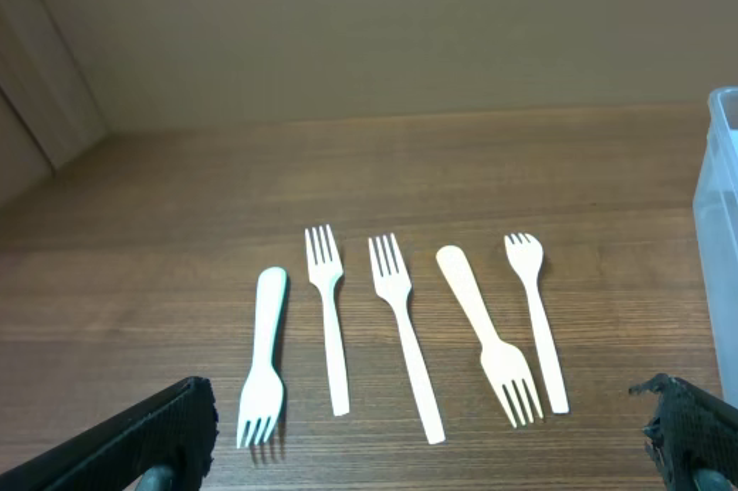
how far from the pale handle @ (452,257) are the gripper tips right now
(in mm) Approximately 277 mm
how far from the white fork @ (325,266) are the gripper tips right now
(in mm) Approximately 295 mm
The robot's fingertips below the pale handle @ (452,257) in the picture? Yes
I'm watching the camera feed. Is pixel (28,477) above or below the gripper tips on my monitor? Below
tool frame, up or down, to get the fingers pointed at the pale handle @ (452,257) Down
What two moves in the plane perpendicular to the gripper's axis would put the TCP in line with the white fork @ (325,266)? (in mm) Left 92 mm, down 115 mm
